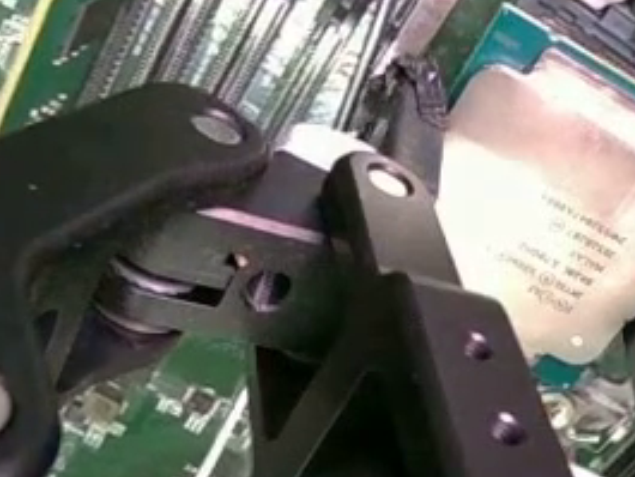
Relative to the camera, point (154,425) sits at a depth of 20.6 cm.
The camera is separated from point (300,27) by 15.4 cm.
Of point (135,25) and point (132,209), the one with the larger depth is point (135,25).
